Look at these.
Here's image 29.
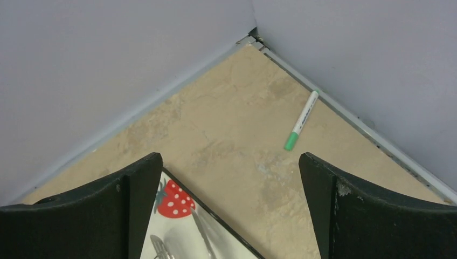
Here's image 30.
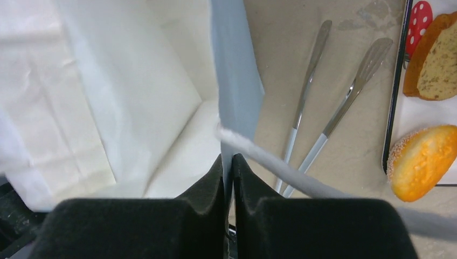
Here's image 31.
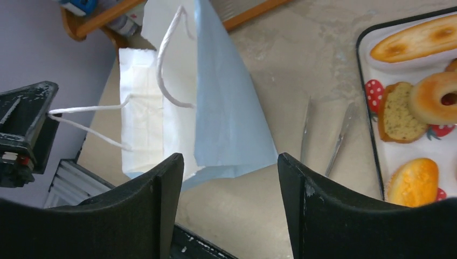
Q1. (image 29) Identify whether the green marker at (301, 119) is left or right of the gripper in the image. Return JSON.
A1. {"value": "right"}

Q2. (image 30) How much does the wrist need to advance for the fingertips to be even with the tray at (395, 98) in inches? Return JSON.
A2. {"value_in": 6.3}

